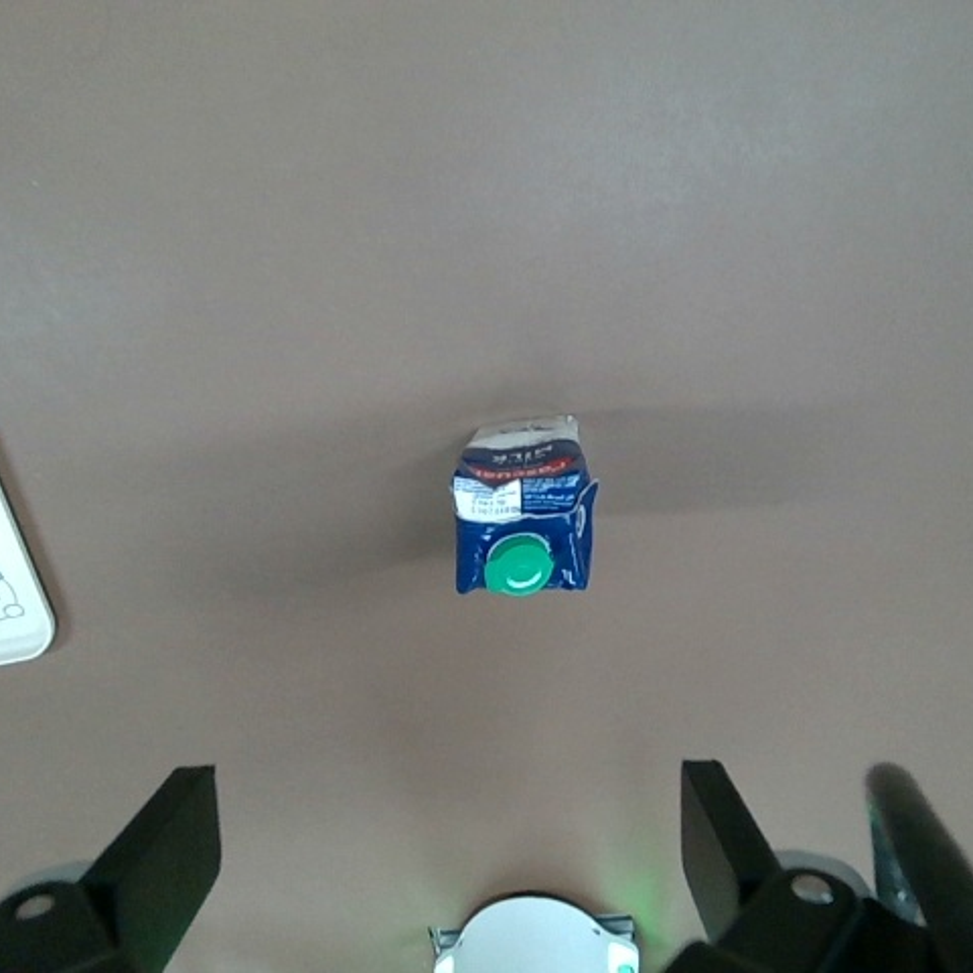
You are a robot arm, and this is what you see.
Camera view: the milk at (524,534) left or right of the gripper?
Right

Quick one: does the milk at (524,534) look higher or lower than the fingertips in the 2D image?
Higher

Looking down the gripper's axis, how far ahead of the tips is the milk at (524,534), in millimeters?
About 232 mm

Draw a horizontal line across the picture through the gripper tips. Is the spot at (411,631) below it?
No

